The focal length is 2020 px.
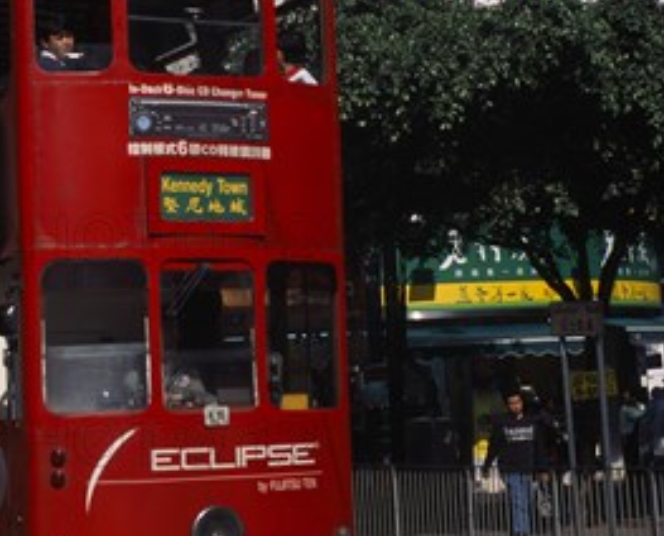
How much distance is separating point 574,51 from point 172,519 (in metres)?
13.0

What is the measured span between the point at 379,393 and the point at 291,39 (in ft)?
85.4

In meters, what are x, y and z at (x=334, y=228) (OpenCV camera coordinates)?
(0.01, -0.23, 12.00)

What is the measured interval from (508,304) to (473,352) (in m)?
1.69

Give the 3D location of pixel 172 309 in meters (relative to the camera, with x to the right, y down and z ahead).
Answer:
(-0.89, 0.23, 11.28)

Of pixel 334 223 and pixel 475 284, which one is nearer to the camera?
pixel 334 223

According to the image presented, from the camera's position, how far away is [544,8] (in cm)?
2335

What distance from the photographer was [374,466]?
21986mm

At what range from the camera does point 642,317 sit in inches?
1602

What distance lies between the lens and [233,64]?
11615 millimetres

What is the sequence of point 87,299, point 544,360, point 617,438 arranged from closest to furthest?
point 87,299 < point 617,438 < point 544,360

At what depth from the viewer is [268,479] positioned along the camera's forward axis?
454 inches

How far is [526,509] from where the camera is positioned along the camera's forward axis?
63.2 feet

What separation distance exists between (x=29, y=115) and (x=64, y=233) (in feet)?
2.26

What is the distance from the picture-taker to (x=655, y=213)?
81.0 ft

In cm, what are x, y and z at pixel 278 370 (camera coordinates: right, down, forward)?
(-31, 59, 1169)

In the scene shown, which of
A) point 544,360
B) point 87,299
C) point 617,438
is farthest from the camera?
point 544,360

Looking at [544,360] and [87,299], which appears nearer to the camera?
[87,299]

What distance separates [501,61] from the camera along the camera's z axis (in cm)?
2293

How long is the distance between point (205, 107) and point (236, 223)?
681mm

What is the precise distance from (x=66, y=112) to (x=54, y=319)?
1147 millimetres

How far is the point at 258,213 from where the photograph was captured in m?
11.5
